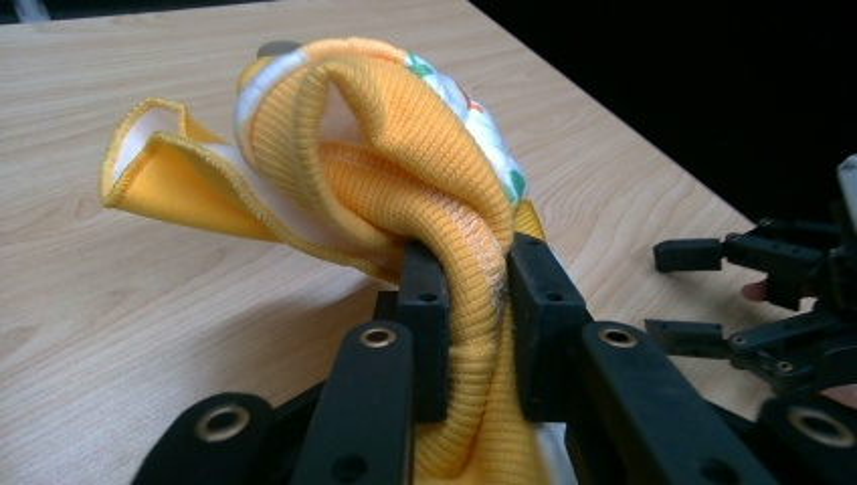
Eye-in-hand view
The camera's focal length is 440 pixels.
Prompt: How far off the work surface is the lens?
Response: 20.8 cm.

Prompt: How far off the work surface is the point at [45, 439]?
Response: 0.0 cm.

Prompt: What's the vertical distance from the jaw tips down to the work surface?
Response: 12.0 cm.

